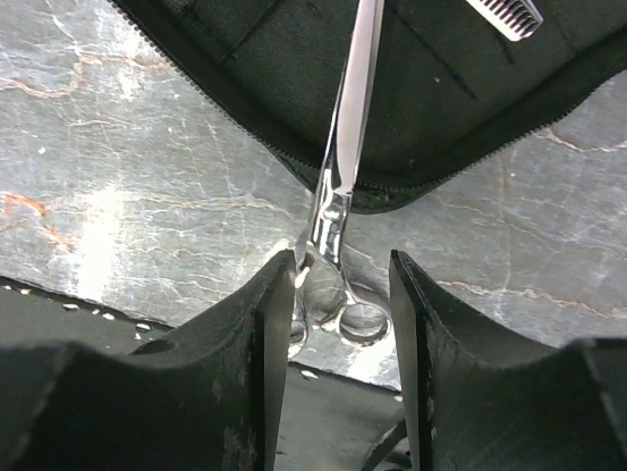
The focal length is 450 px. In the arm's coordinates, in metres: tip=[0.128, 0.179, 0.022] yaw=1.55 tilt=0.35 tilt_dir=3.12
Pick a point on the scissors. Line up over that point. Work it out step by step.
Scissors: pixel (321, 238)
Going straight down, the gripper lands at: (342, 249)
Offset right in the picture ≈ -0.007 m
Offset up in the picture ≈ 0.006 m
Picture right, in the arm's axes = (cos(yaw), sin(yaw)) = (cos(1.55), sin(1.55)) = (0.021, 1.000)
Picture up, in the arm's axes = (-sin(yaw), cos(yaw)) = (-1.000, 0.021)
Move = offset right × picture right + offset up × picture up = -0.007 × (0.021, 1.000) + 0.006 × (-1.000, 0.021) = (-0.006, -0.007) m
Target = tip + move = (0.128, 0.179) + (-0.006, -0.007) = (0.122, 0.172) m
Length of the move = √((-0.006)² + (-0.007)²) = 0.009 m
Lined up before the move (within 0.02 m)? 0.009 < 0.02, so yes
